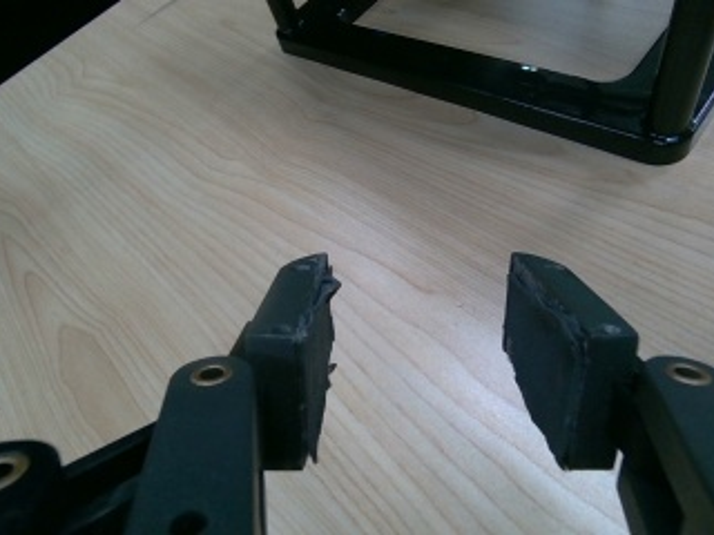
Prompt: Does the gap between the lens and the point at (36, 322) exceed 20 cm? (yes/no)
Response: Yes.

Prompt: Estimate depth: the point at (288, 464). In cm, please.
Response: Around 7.8 cm.

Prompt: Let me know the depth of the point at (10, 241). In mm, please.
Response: Somewhere near 318 mm.

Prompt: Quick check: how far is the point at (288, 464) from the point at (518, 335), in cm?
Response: 4.9 cm or so.

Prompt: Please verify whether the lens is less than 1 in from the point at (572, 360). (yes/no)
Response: No.

